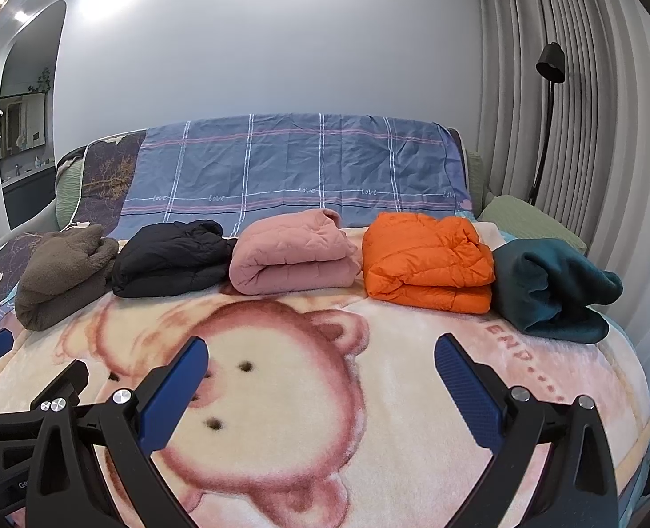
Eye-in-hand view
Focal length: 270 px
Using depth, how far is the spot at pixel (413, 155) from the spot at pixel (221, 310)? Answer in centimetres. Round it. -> 103 centimeters
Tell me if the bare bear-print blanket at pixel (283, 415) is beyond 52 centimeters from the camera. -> No
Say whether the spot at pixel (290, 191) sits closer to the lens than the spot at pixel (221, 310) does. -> No
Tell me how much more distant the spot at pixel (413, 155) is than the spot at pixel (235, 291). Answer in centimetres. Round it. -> 65 centimeters
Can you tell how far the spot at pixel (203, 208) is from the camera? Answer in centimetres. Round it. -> 95 centimeters
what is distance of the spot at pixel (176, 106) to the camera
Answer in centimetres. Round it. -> 100 centimeters
